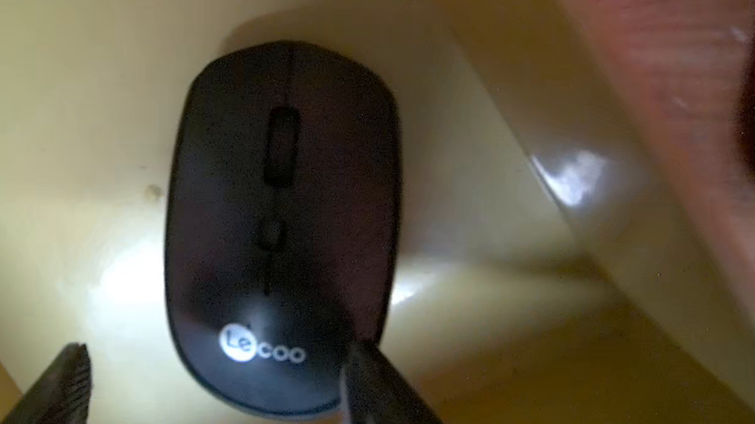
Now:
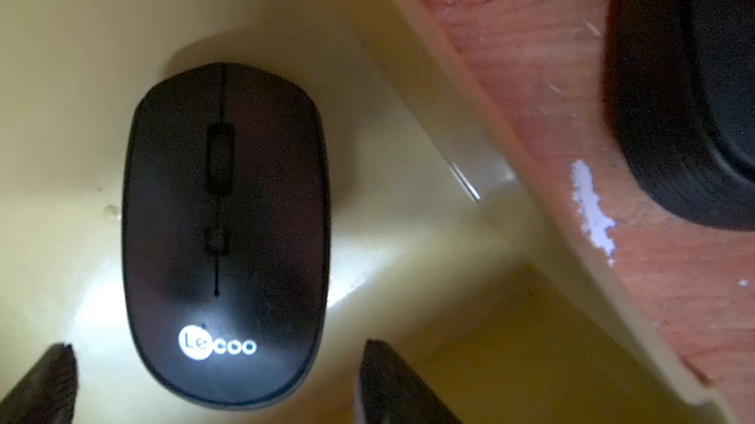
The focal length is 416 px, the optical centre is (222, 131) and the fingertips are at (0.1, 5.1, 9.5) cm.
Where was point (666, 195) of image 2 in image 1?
out of view
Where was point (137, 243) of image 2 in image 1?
[182, 229]
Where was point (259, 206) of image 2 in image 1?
[321, 202]
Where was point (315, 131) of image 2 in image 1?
[391, 125]
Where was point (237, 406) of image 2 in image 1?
[276, 415]
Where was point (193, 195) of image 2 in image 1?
[249, 183]
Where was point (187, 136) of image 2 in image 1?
[246, 118]
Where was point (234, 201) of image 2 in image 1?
[293, 194]
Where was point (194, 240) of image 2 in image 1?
[245, 233]
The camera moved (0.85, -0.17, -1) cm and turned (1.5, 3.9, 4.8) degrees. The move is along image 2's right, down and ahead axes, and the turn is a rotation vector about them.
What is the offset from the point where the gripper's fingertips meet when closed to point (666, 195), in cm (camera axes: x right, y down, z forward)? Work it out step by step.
Match in image 1: out of view, so can't triangulate
Depth: about 10.9 cm
Right of the camera = (x - centre x) * depth / focal length = (666 - 222) * 10.9 / 416 = 11.6 cm
Down from the camera = (y - centre y) * depth / focal length = (195 - 131) * 10.9 / 416 = 1.7 cm
Offset = (right, down, depth) - fingertips = (11.6, 1.7, 10.9) - (0.1, 5.1, 9.5) = (11.5, -3.4, 1.4) cm
Is that point where the fingertips would close? no
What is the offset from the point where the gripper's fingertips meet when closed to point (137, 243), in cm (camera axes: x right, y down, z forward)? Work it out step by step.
Match in image 1: (182, 229)
Lens distortion: small
Without the rotation = (182, 229) rotated by (-1.5, -3.9, -4.8) degrees = (162, 246)
Shift in x = 162 - 137 = 25 px
Pixels from centre = 162 - 222 = -60 px
Depth = (focal length * move right - pixels from centre * move ahead) / shift = (416 * 0.85 - (-60) * (-1)) / 25 = (353.6 - 60) / 25 = 293.6 / 25 = 11.7 cm
Right of the camera: about -2.4 cm
Down from the camera: about 3.0 cm
Offset = (right, down, depth) - fingertips = (-2.4, 3.0, 11.7) - (0.1, 5.1, 9.5) = (-2.5, -2.1, 2.2) cm
Is that point where the fingertips would close? no
